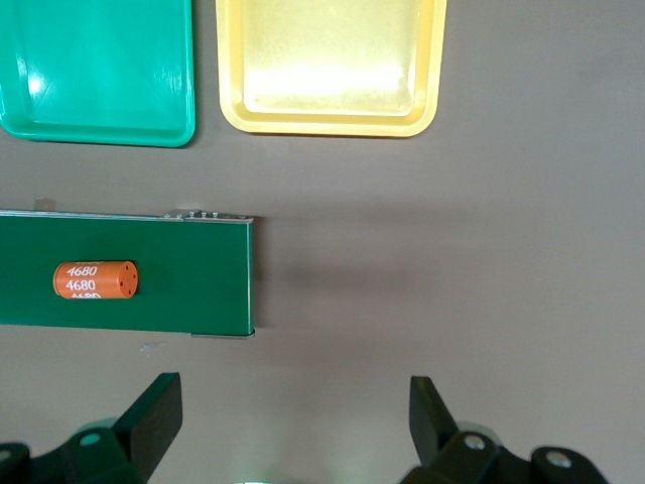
- the spot at (154, 334) depth from viewpoint: 590 mm
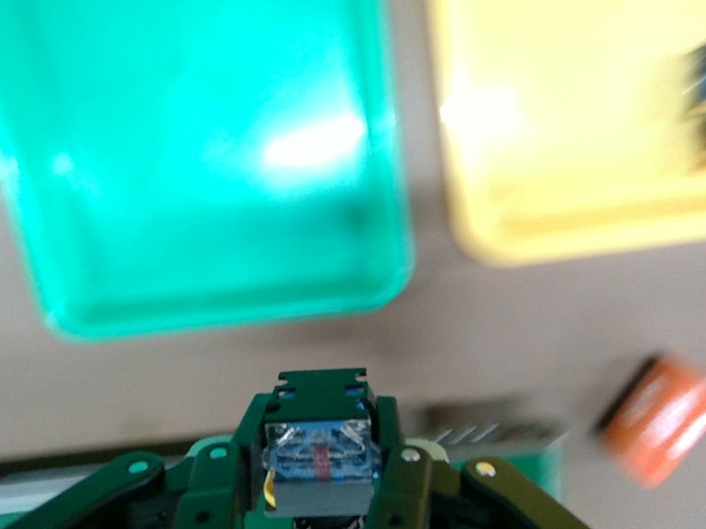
- the spot at (183, 322) depth from viewpoint: 292 mm
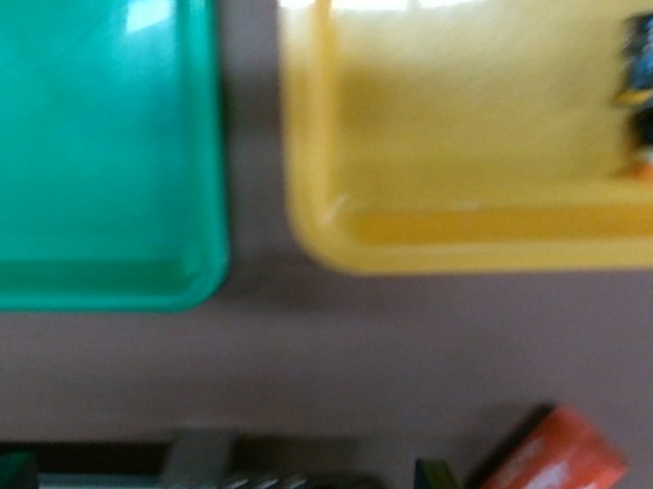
- the spot at (328, 208) depth from viewpoint: 319 mm
